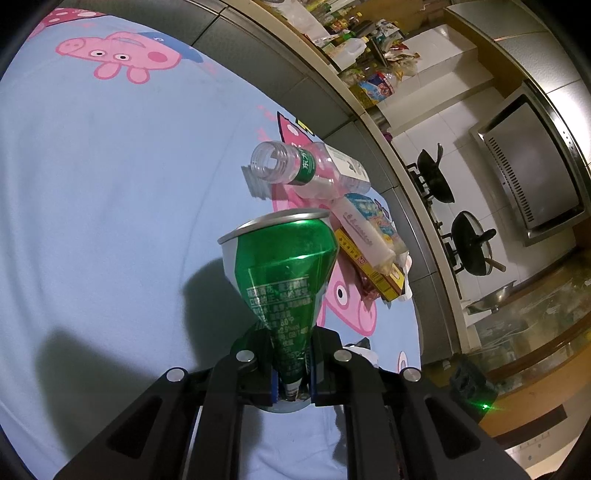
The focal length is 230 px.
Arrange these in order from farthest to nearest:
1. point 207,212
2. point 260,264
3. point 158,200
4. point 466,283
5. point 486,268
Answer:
point 466,283
point 486,268
point 207,212
point 158,200
point 260,264

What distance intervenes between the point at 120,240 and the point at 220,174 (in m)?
0.11

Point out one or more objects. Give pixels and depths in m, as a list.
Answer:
- crushed green can (281, 266): 0.078 m
- blue cartoon cloth (111, 207): 0.105 m

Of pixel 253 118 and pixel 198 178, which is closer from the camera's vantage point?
pixel 198 178

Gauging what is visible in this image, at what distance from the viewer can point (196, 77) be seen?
0.686ft

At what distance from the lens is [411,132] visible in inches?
46.75

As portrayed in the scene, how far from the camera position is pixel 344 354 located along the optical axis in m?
0.08

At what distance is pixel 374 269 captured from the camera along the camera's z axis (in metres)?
0.26

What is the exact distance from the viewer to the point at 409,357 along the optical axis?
0.40 meters

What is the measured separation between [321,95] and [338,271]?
2.517 feet

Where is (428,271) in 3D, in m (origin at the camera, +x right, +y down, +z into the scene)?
(0.533, 0.068, 0.770)

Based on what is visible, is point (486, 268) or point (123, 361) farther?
point (486, 268)

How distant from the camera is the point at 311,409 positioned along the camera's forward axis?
170 millimetres

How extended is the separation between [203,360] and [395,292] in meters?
0.25

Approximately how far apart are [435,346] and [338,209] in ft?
2.73

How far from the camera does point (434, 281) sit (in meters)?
0.75

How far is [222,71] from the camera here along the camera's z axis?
267 millimetres

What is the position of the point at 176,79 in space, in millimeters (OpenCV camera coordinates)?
(-135, -203, 180)
